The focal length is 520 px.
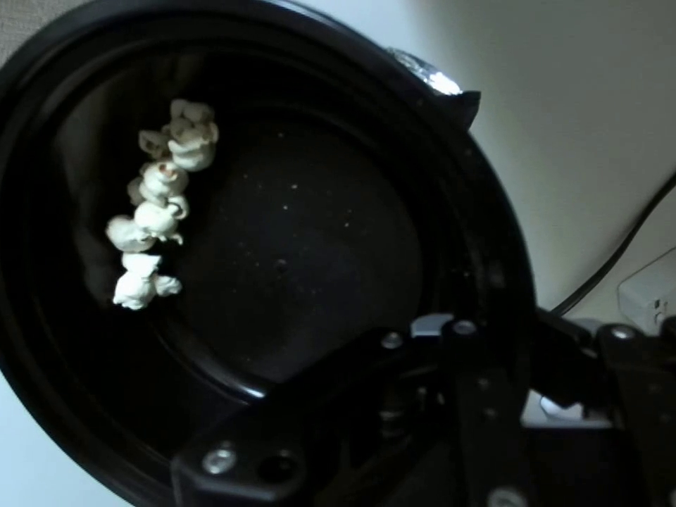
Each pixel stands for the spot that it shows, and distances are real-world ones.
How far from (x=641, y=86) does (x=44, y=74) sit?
0.35 m

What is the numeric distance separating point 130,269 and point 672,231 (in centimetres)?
45.1

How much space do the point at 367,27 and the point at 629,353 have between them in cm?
20.7

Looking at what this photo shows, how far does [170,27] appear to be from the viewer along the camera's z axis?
5.37 inches

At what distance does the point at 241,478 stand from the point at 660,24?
0.37 meters

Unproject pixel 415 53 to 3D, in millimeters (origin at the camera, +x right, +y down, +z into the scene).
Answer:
(42, -107, 274)

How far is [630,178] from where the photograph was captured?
38.7 centimetres

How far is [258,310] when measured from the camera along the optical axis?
205 millimetres

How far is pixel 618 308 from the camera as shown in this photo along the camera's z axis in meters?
0.48

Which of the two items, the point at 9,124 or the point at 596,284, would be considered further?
the point at 596,284

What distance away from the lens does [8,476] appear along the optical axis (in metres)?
0.33

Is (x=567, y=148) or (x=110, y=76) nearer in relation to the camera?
(x=110, y=76)

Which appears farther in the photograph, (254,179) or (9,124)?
(254,179)

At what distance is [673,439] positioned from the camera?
0.08 meters

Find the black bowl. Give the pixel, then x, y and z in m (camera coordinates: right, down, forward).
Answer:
(301, 225), at (-0.013, -0.010, 0.187)

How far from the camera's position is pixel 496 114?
312 mm

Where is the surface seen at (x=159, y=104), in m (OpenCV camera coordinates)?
(-0.057, -0.048, 0.172)

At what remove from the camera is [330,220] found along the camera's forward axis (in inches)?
7.20
